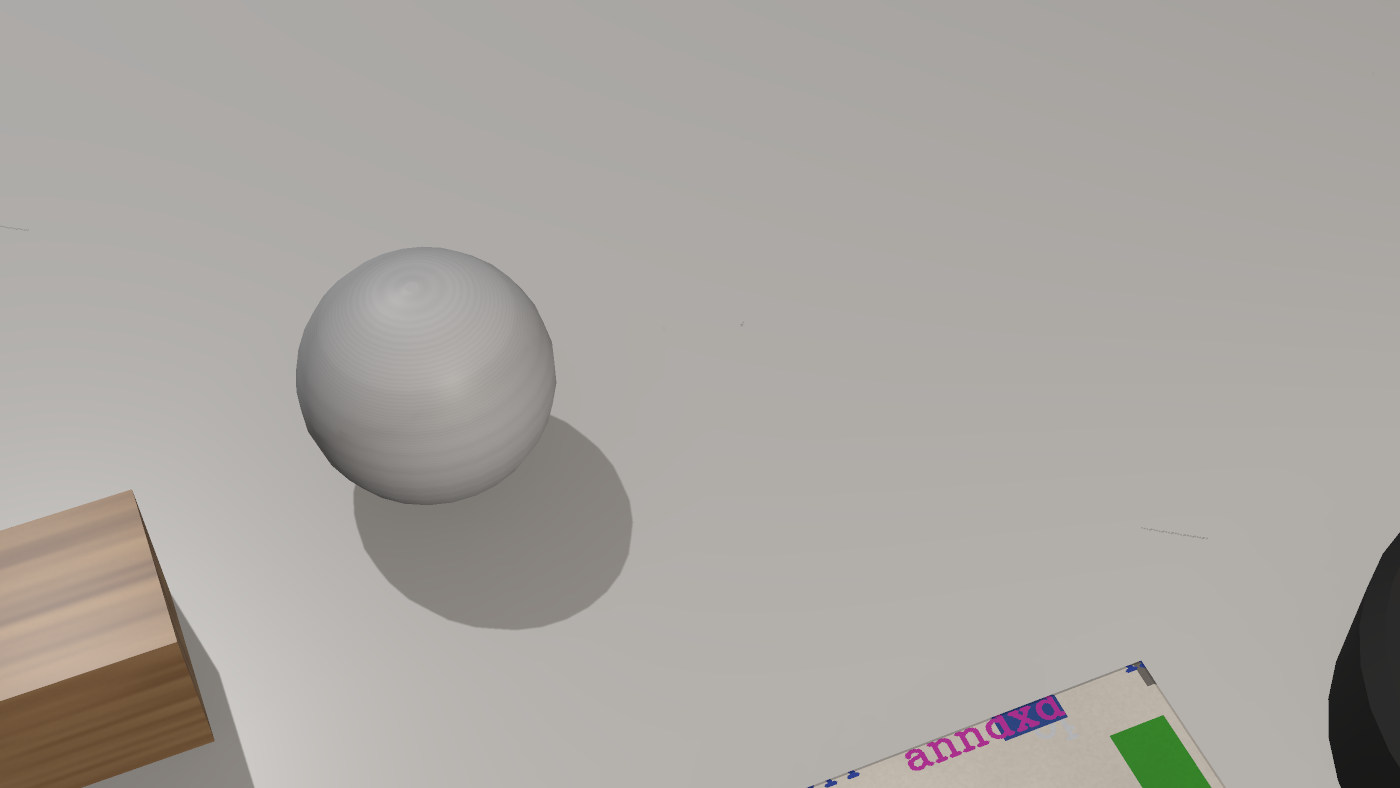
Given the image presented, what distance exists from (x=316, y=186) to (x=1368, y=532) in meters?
0.274

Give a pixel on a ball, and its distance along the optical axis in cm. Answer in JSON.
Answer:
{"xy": [425, 376], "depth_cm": 41.1}

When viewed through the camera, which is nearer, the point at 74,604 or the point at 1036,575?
the point at 74,604

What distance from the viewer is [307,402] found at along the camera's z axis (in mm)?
425

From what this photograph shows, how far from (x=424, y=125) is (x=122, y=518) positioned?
6.67 inches

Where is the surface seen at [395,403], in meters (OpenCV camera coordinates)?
(-0.063, 0.002, 0.412)

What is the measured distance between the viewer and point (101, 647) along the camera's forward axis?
384mm

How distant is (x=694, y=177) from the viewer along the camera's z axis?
0.521 metres

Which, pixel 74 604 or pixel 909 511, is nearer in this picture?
pixel 74 604

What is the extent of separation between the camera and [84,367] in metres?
0.480

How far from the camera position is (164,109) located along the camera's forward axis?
54.1 centimetres

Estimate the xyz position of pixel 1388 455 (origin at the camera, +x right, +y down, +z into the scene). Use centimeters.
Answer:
(15.8, 1.4, 45.8)

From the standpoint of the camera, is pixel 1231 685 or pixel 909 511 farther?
pixel 909 511

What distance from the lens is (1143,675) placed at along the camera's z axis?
14.79 inches

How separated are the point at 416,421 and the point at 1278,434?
0.654 feet

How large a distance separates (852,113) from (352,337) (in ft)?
0.585

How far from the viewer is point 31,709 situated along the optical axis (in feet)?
1.252

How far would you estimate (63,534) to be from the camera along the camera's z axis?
0.402m
